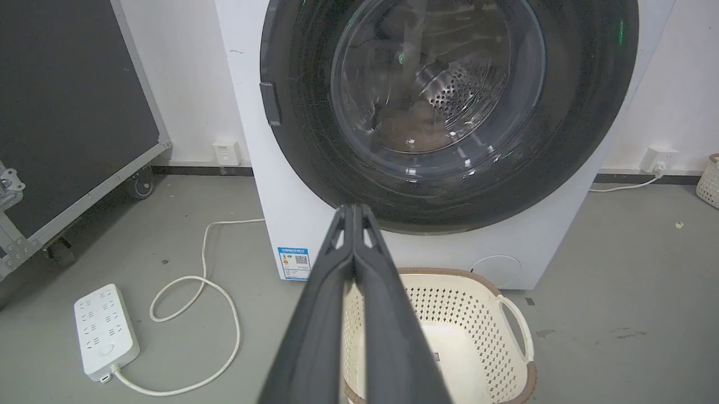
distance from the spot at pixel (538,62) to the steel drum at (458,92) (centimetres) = 11.4
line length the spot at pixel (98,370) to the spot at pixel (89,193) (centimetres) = 52.0
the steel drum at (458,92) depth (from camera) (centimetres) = 43.9
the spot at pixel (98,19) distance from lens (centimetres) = 75.9
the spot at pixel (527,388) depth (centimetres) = 36.4
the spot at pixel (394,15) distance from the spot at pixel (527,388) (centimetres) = 54.8
